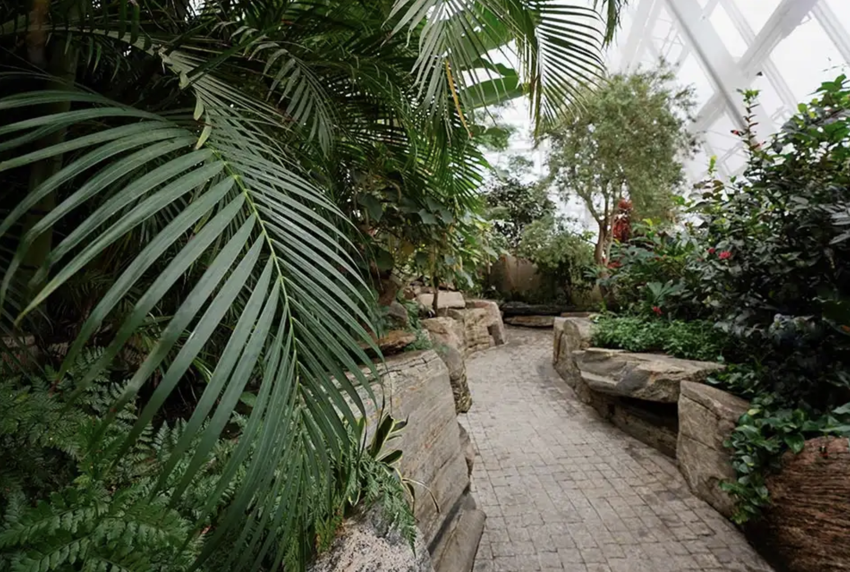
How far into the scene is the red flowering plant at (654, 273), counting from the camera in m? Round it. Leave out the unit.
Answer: 4.6
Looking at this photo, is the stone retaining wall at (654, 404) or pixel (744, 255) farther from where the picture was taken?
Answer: stone retaining wall at (654, 404)
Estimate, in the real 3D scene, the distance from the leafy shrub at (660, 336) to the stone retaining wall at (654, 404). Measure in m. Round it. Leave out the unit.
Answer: 0.7
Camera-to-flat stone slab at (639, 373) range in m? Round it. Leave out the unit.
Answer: 3.5
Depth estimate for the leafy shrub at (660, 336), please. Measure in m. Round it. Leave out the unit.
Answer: 3.9
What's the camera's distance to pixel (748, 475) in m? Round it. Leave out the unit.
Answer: 2.5
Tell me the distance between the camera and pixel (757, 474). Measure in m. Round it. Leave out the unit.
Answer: 2.5
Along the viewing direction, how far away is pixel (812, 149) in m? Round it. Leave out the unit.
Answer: 2.8
